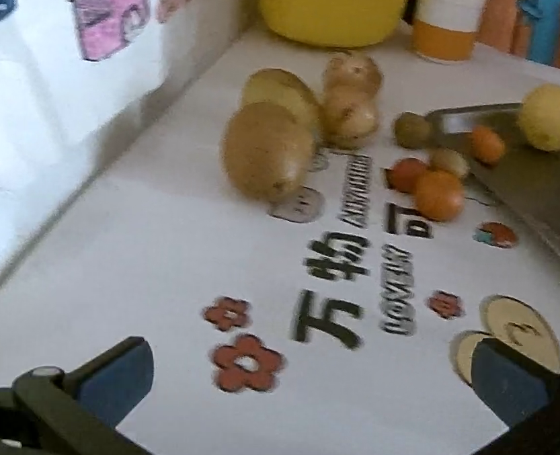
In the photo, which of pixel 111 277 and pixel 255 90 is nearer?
pixel 111 277

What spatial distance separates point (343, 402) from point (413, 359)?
4.1 cm

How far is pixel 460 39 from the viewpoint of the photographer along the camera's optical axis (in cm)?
52.8

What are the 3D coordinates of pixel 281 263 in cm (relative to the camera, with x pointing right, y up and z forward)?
(0.1, -1.9, 26.0)

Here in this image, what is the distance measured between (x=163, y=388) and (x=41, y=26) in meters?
0.186

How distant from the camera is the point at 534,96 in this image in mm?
363

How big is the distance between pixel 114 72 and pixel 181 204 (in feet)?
0.313

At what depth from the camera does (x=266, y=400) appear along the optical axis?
0.194 m

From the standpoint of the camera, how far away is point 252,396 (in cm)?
19.5

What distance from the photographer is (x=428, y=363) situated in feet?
0.694

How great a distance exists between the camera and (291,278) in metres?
0.251

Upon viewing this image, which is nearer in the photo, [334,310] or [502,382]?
[502,382]

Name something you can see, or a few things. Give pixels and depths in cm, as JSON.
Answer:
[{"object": "yellow bowl", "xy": [331, 7], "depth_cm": 48.5}, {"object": "orange-and-white cup", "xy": [448, 23], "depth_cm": 51.6}, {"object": "greenish-brown fruit", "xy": [411, 128], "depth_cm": 36.1}, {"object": "table", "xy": [147, 265], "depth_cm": 25.2}]

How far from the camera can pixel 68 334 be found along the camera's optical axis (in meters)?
0.210

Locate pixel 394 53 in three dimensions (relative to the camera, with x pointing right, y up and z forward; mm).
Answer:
(136, 209, 560)

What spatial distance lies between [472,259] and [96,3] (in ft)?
0.872

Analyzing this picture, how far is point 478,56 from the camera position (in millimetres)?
590

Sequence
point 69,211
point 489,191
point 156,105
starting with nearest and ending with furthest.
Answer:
point 69,211 → point 489,191 → point 156,105
